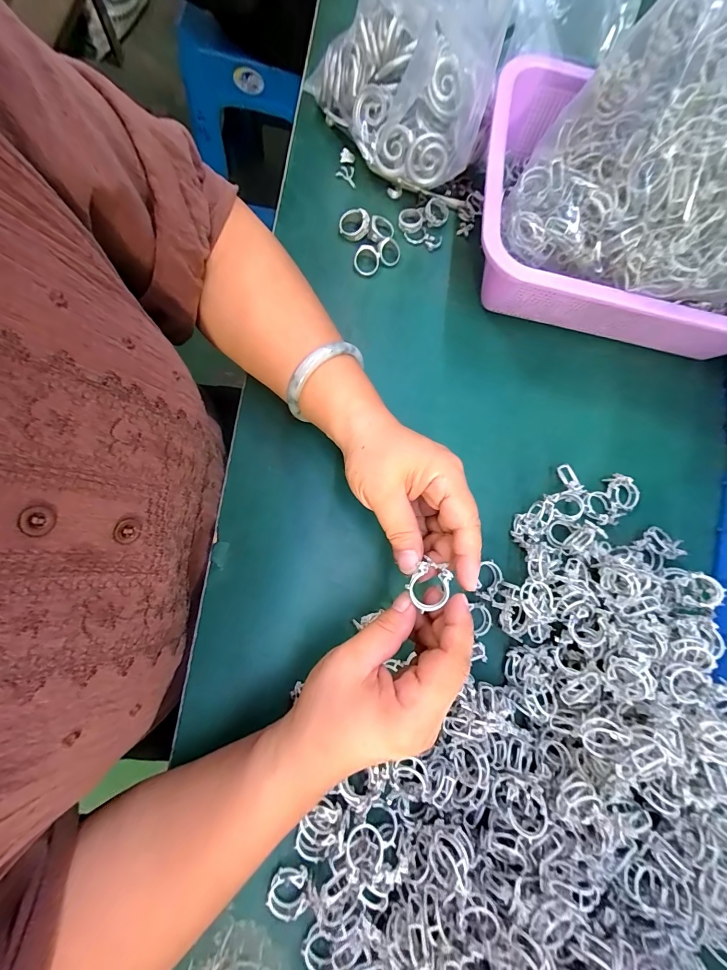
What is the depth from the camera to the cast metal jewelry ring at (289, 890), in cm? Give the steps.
Edges: (288, 866), (288, 922)
Real size across the view ≈ 3.7 cm
Apparent size = 922 − 866 = 56 px
Focal length ≈ 370 px
Distance from the camera = focal length × real size ÷ apparent size = 370 × 3.7 ÷ 56 = 24.4 cm
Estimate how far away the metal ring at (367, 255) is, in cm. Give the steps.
Edges: (366, 243), (366, 277)
Real size across the view ≈ 3.2 cm
Apparent size = 277 − 243 = 34 px
Distance from the camera = focal length × real size ÷ apparent size = 370 × 3.2 ÷ 34 = 34.8 cm
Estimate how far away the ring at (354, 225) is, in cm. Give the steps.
Edges: (354, 208), (354, 242)
Real size across the view ≈ 3.2 cm
Apparent size = 242 − 208 = 34 px
Distance from the camera = focal length × real size ÷ apparent size = 370 × 3.2 ÷ 34 = 34.8 cm
